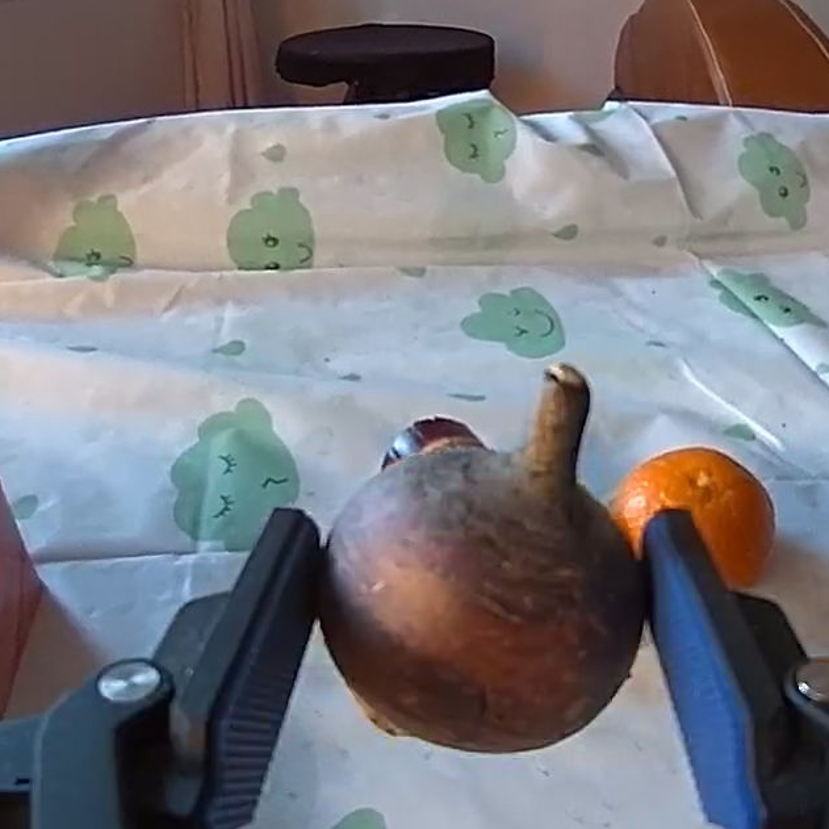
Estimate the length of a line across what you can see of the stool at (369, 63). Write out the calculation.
Actual span ≈ 57.5 cm
Edge pixels: (276, 63), (494, 63)
Apparent span = 494 - 276 = 218 px
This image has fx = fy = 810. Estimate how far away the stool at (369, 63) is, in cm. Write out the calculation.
Depth = focal length · actual span / apparent span = 810 · 57.5 / 218 = 213.6 cm
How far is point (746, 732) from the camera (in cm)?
7.0
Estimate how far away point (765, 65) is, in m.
1.281
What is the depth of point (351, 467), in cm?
25.9
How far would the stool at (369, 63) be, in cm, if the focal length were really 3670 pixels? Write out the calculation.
Depth = focal length · actual span / apparent span = 3670 · 57.5 / 218 = 968.0 cm
